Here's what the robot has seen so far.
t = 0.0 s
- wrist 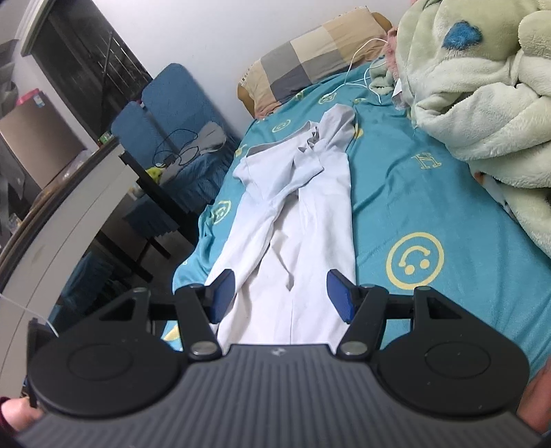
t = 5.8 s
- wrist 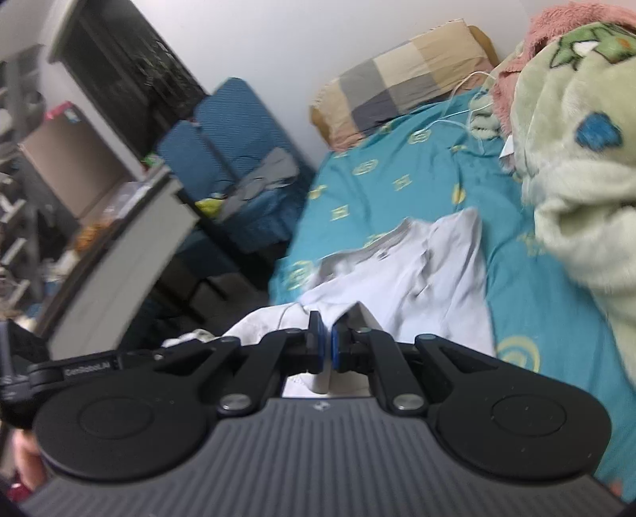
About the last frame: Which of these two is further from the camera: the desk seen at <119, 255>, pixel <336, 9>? Pixel <336, 9>
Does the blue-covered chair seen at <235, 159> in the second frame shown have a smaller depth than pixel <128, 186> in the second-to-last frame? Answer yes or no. No
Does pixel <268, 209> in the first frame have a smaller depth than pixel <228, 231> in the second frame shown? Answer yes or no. Yes
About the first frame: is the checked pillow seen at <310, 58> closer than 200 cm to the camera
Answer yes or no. Yes
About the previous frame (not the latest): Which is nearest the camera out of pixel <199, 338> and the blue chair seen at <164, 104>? Pixel <199, 338>
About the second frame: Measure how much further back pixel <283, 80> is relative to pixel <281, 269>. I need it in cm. 50.2 cm
